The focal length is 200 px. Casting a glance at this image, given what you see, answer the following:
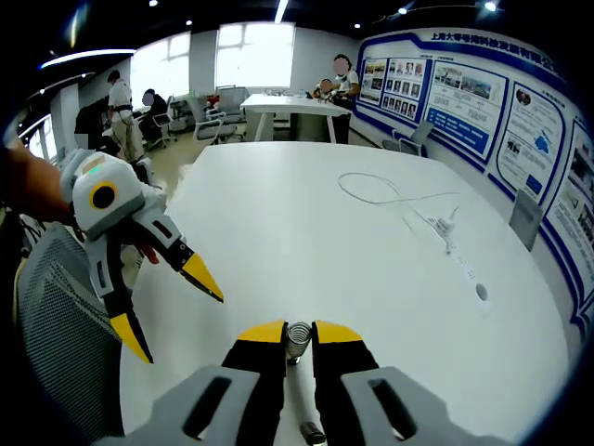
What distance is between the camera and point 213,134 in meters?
1.952

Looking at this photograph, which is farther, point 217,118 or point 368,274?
point 217,118

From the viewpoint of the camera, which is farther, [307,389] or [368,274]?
[368,274]

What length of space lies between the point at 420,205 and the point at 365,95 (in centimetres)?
404.3

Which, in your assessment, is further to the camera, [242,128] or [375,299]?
[242,128]

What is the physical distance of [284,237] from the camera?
31.4 cm

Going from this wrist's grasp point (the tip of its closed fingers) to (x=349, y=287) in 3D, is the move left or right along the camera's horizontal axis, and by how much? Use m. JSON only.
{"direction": "right", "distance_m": 0.063}

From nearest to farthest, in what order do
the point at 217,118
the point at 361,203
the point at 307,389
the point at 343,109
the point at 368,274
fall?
the point at 307,389 < the point at 368,274 < the point at 361,203 < the point at 343,109 < the point at 217,118

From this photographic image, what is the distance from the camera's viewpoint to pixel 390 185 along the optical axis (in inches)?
19.64

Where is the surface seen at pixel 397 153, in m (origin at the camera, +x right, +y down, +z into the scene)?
(0.436, -0.342, 0.754)

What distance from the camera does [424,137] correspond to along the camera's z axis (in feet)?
6.006

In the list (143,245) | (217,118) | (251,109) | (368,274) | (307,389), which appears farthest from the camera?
(217,118)

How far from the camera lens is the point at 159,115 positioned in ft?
7.742

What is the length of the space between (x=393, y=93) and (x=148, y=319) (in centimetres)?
368.3

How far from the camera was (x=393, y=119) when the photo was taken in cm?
259.3

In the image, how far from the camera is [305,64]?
3.105m

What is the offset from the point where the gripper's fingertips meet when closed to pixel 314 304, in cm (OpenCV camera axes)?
(1.3, 3.0, 10.6)

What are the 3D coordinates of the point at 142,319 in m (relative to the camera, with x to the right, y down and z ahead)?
(-0.208, 0.117, 0.175)

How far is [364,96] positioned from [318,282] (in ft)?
14.333

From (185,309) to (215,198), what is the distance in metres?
0.247

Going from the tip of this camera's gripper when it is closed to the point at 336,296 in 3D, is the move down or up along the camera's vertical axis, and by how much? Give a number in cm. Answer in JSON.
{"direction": "down", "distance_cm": 2.5}

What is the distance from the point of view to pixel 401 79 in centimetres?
210.0

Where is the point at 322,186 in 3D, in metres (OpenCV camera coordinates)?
(0.052, -0.102, 0.447)

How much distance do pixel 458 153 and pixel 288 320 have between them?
246.6 centimetres

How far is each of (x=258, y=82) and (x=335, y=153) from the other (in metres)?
4.017

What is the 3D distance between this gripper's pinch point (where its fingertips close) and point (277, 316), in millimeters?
103

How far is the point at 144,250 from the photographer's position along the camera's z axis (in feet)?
0.593
